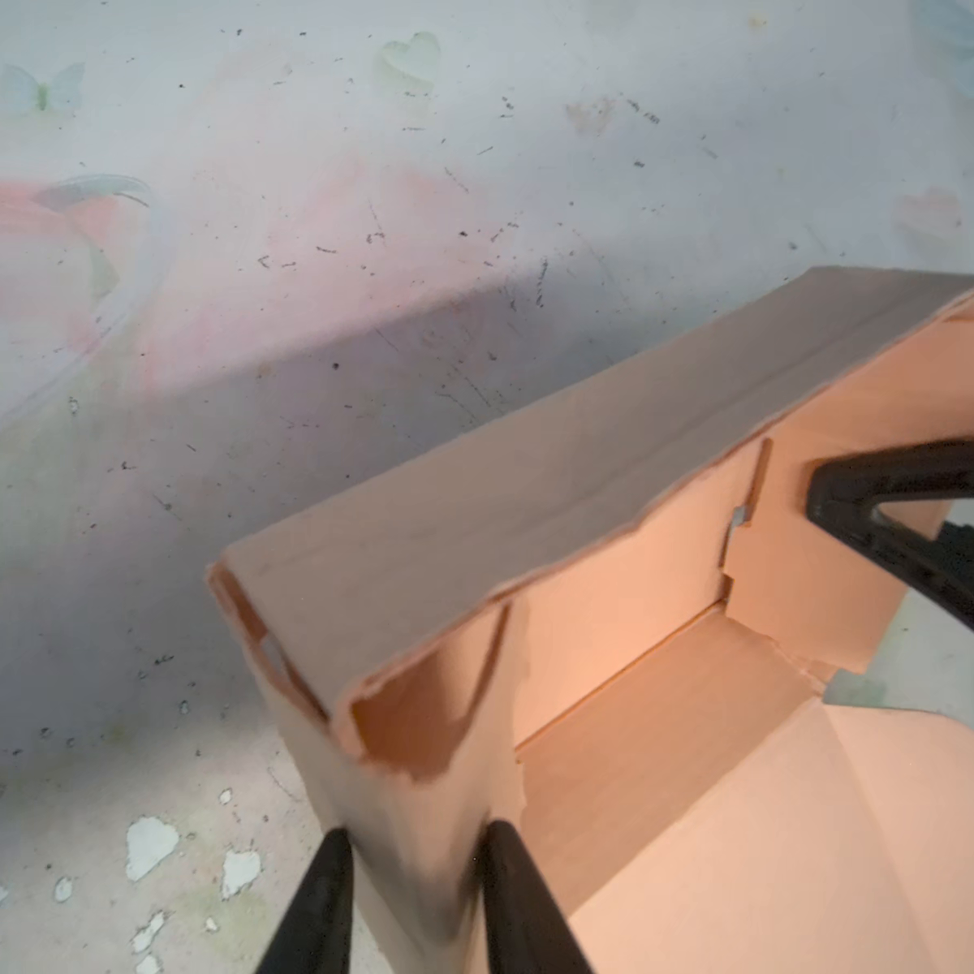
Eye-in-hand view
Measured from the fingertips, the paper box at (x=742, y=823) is 0.125 metres away.
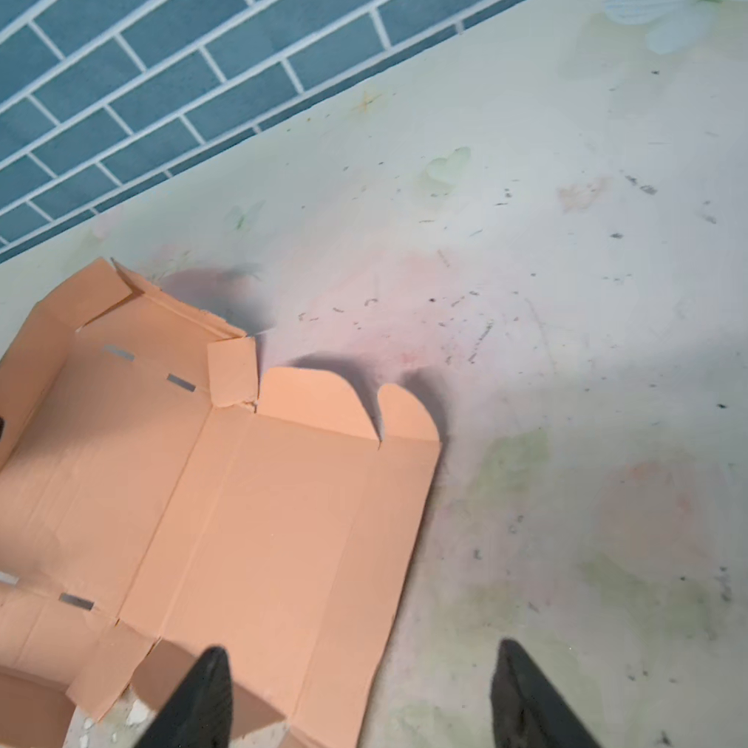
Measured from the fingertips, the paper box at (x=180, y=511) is 0.270 metres away.
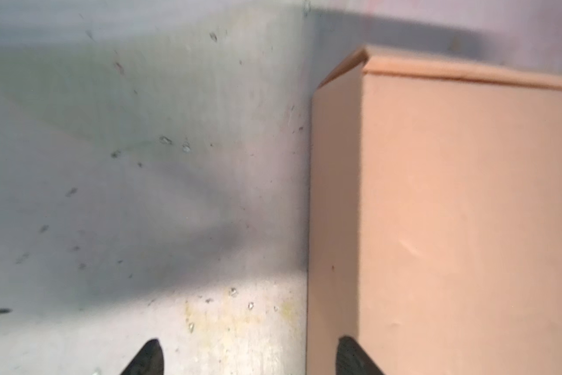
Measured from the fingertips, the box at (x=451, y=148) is 0.100 metres away.
